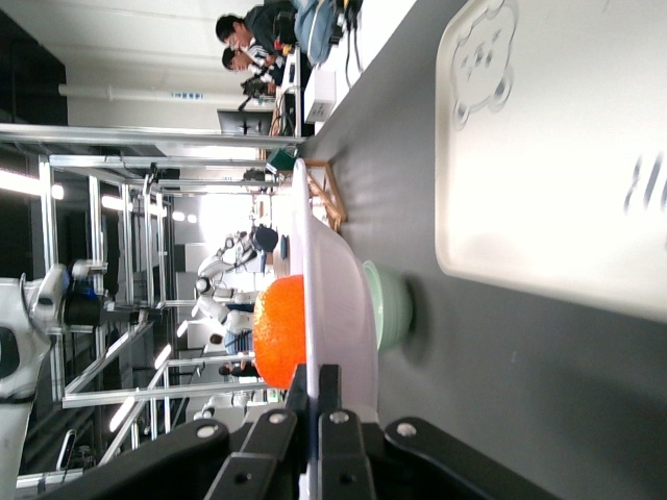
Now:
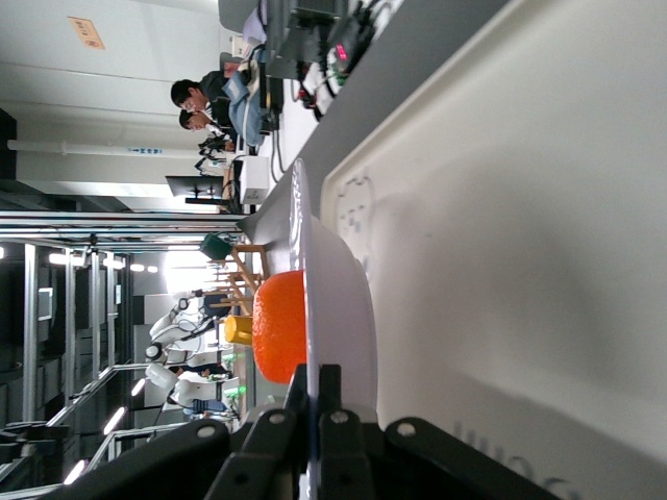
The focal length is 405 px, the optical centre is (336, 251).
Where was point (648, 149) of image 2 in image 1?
out of view
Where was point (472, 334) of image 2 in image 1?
out of view
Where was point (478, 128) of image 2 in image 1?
out of view
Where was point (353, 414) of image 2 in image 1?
on the gripper
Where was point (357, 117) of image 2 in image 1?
out of view
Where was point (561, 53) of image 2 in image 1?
out of view
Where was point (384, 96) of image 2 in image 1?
out of view
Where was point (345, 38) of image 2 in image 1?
out of view
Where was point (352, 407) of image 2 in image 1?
on the gripper
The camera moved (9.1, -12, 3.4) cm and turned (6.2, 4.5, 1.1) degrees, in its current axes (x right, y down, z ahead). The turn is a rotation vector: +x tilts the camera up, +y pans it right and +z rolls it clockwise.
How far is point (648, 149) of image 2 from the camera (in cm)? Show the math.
Same point in image 1: out of view, so can't triangulate
Depth ≈ 11.7 cm
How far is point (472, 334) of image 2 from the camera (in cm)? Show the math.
Same point in image 1: out of view, so can't triangulate
Depth ≈ 19.7 cm
